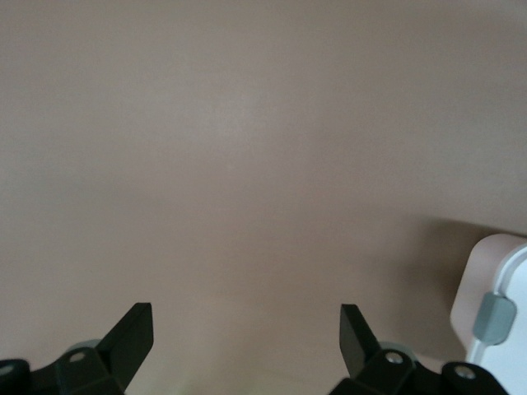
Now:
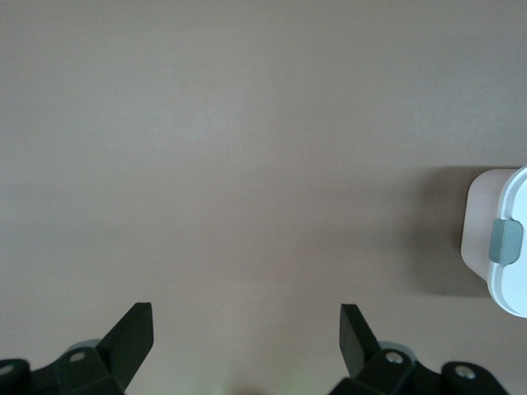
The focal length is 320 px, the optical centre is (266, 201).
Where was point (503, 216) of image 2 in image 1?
[496, 291]
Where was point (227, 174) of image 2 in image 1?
[222, 182]
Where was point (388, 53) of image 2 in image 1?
[411, 88]
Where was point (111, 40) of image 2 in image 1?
[134, 28]
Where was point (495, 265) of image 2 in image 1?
[477, 342]
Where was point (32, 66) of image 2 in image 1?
[57, 41]
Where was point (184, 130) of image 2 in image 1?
[188, 130]
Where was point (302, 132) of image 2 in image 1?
[306, 154]
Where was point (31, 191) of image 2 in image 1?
[35, 161]
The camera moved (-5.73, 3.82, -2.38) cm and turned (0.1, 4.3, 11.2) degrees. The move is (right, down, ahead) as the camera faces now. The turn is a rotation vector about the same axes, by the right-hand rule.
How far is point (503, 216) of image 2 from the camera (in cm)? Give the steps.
Same point in image 1: (496, 291)
Lens distortion: small
Without the rotation = (496, 291) rotated by (-0.1, -4.3, -11.2) degrees = (474, 245)
Shift in x = 474 - 503 = -29 px
Pixels from centre = 474 - 266 = 208 px
Depth = (focal length * move right - pixels from centre * move ahead) / shift = (320 * (-5.73) - 208 * (-2.38)) / (-29) = (-1833.6 - (-495.04)) / (-29) = -1338.56 / (-29) = 46.2 cm
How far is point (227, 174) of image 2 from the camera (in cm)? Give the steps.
Same point in image 1: (222, 182)
Lens distortion: small
Without the rotation = (222, 182) rotated by (-0.1, -4.3, -11.2) degrees = (195, 194)
Shift in x = 195 - 227 = -32 px
Pixels from centre = 195 - 266 = -71 px
Depth = (focal length * move right - pixels from centre * move ahead) / shift = (320 * (-5.73) - (-71) * (-2.38)) / (-32) = (-1833.6 - 168.98) / (-32) = -2002.58 / (-32) = 62.6 cm
